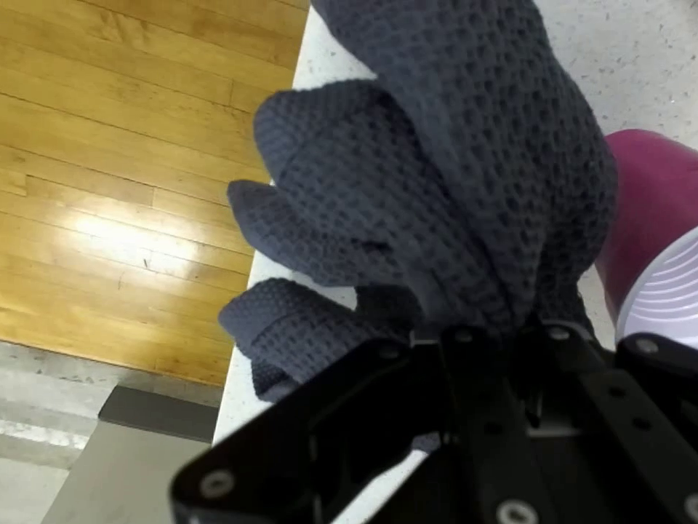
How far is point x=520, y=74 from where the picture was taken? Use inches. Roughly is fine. around 5 in
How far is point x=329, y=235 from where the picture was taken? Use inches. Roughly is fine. around 6 in
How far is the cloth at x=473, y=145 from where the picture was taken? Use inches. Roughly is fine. around 5 in
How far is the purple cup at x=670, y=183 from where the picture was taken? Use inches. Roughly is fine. around 8 in
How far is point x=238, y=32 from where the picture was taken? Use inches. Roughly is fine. around 41 in
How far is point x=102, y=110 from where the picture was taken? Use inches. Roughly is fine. around 45 in
